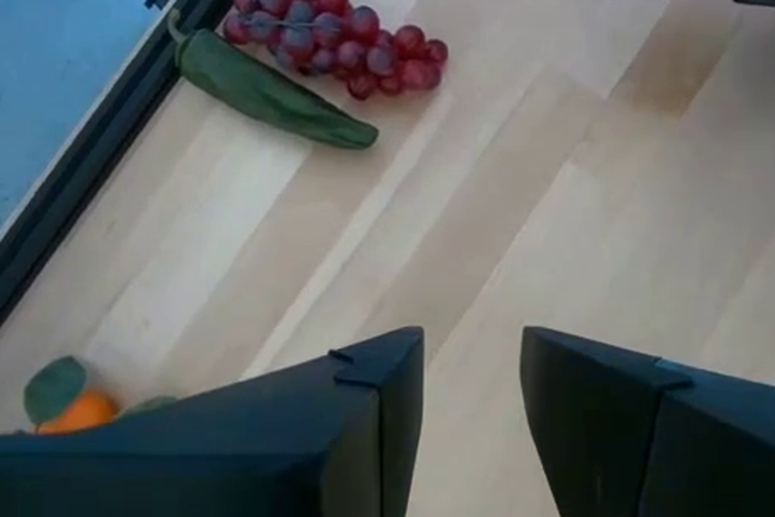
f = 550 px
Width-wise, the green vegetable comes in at 0.034 meters.
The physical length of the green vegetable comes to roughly 0.134 meters.
